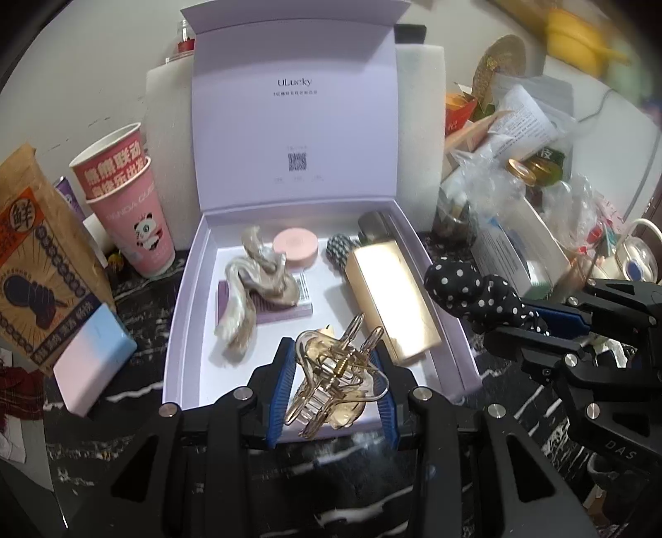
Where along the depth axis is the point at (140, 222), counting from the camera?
207 mm
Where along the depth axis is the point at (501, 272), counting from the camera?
245 mm
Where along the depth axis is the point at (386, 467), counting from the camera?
158 mm
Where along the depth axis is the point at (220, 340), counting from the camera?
220 mm
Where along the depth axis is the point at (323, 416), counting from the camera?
94 mm
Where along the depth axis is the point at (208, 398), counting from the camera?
184 mm
